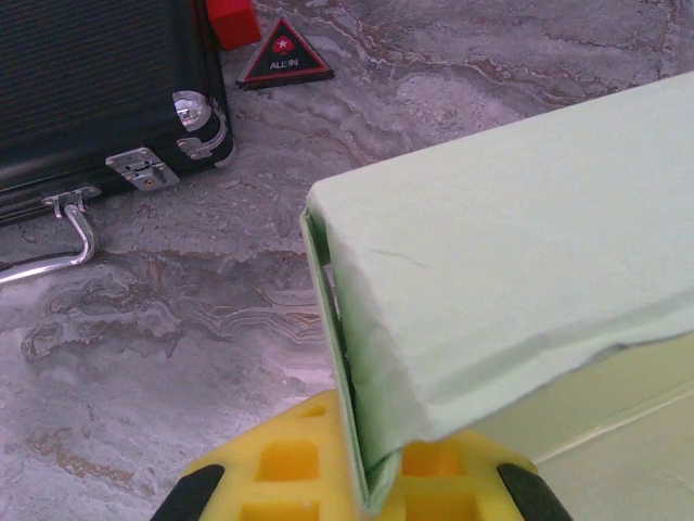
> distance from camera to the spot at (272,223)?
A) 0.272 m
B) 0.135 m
A
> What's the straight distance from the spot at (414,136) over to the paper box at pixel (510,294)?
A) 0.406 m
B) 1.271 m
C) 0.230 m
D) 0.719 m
C
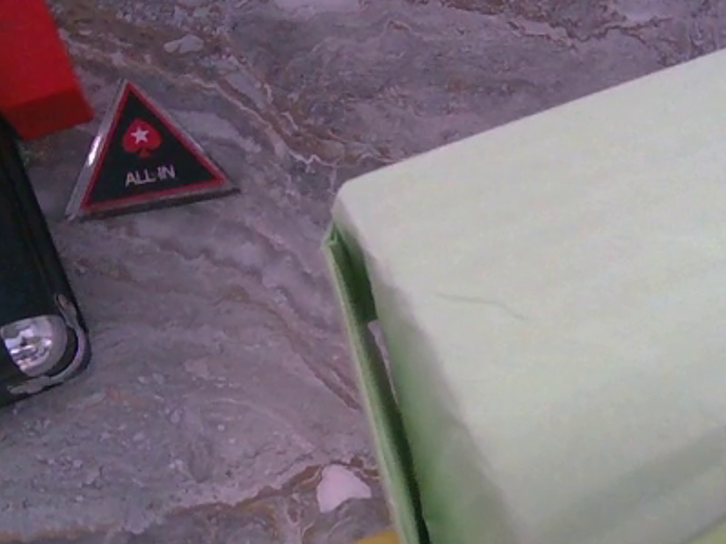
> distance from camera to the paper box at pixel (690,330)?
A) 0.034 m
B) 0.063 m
B
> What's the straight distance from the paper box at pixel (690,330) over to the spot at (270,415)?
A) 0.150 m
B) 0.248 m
B
